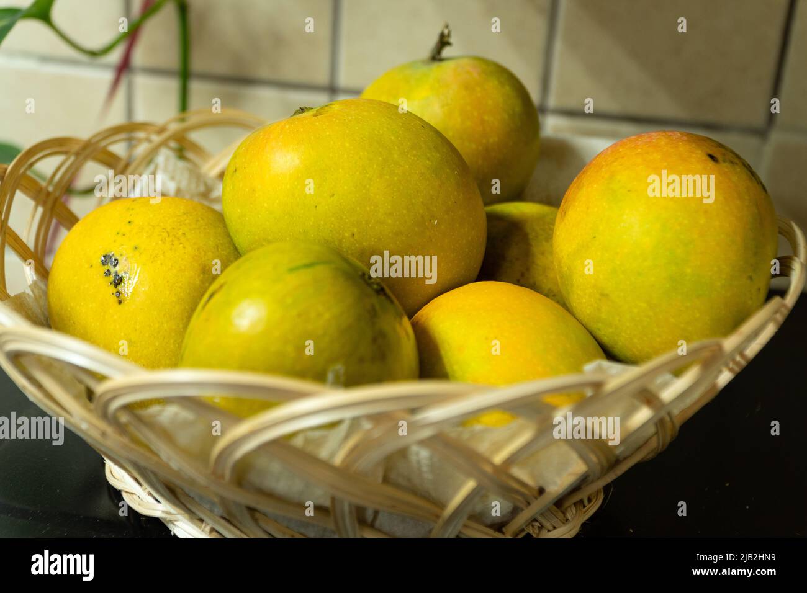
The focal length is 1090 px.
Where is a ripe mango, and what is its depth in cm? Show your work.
Location: (360, 193)
Edges: (231, 157), (483, 230)
Size in pixels = √((483 - 231)² + (230 - 157)²) = 262 px
Physical size ≈ 10.0 cm
Depth = focal length × physical size / size in pixels = 1090 × 10.0 / 262 = 41.6 cm
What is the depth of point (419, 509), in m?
0.36
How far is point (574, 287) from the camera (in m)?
0.42
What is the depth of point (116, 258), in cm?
41.3
